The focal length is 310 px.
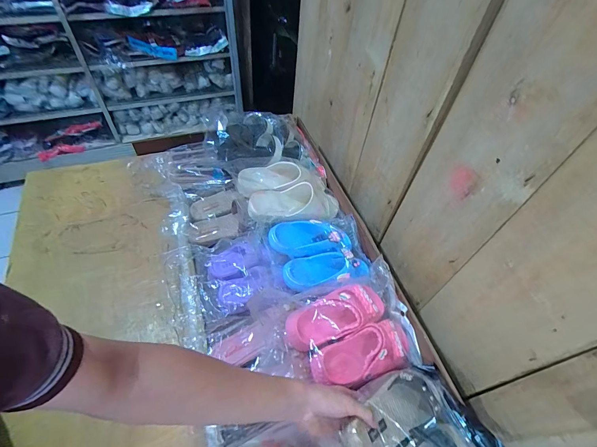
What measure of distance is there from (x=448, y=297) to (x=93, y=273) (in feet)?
2.60

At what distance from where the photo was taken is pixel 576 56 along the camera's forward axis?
369 millimetres

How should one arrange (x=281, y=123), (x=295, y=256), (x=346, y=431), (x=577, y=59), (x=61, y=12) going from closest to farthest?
(x=577, y=59) < (x=346, y=431) < (x=295, y=256) < (x=281, y=123) < (x=61, y=12)

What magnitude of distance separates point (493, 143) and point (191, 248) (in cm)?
62.0

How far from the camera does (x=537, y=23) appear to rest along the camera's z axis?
0.40m

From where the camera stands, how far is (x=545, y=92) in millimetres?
408

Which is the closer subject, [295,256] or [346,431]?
[346,431]

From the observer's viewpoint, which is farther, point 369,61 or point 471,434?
point 369,61

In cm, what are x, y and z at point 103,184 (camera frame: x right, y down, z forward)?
(-54.5, -11.0, 87.3)

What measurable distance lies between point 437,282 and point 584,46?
18.53 inches

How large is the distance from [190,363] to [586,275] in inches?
20.33

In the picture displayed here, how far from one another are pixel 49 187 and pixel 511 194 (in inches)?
42.10

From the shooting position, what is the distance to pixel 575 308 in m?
0.43

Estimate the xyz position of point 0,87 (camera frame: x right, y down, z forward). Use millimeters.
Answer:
(-1335, -612, 1400)

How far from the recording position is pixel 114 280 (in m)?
0.71

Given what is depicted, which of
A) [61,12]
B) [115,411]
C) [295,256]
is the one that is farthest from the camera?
[61,12]

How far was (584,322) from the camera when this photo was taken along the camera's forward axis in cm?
41.9

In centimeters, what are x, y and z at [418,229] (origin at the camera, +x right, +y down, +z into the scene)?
(27.2, 1.4, 70.7)

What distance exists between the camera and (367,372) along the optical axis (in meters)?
0.55

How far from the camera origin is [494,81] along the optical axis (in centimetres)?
47.7

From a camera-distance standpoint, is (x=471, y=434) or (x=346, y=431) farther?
(x=471, y=434)

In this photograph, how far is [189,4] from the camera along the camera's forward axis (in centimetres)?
139.8

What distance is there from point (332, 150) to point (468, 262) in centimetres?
58.2
